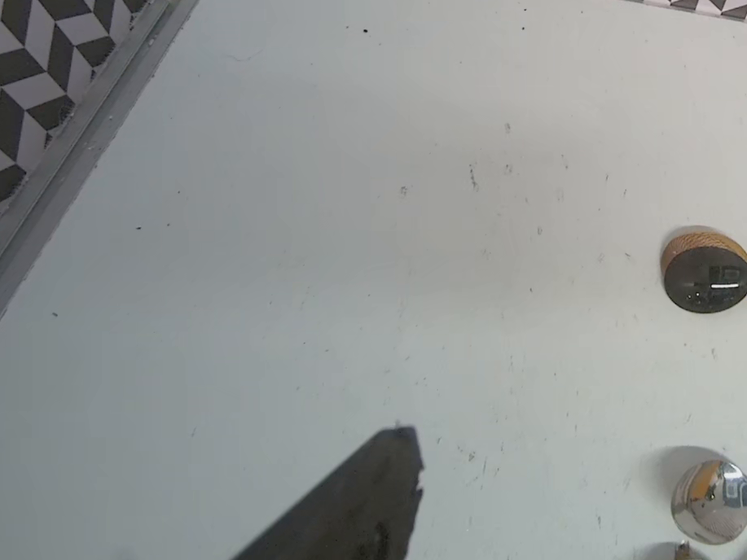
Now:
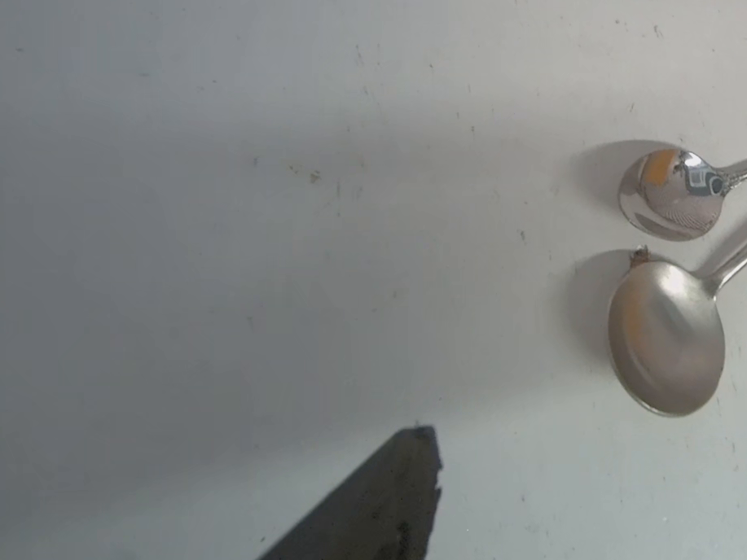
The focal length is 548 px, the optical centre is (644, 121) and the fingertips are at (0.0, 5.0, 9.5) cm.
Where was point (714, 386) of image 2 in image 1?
out of view
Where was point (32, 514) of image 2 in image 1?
out of view
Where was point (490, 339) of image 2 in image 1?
out of view
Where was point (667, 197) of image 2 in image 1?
[707, 508]
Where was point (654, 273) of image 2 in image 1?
out of view
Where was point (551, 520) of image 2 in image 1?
out of view
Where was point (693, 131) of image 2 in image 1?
[734, 442]
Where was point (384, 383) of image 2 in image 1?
out of view
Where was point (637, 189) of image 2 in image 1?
[685, 505]
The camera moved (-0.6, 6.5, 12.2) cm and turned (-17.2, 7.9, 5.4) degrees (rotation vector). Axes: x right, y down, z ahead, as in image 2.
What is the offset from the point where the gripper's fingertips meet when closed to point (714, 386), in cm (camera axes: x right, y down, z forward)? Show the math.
Match in image 1: out of view, so can't triangulate
Depth by eye ≈ 20.0 cm
Right of the camera ≈ 2.5 cm
Down from the camera ≈ 9.0 cm
Offset = (right, down, depth) − fingertips = (2.5, 9.0, 20.0) − (0.0, 5.0, 9.5) = (2.5, 4.0, 10.5) cm
Between the fingers? no
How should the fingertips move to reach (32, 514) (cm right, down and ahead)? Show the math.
Match in image 1: out of view, so can't triangulate
Depth by eye ≈ 14.5 cm
Right of the camera ≈ -16.4 cm
Down from the camera ≈ 9.7 cm
Offset = (right, down, depth) − fingertips = (-16.4, 9.7, 14.5) − (0.0, 5.0, 9.5) = (-16.4, 4.7, 5.0) cm
Between the fingers? no
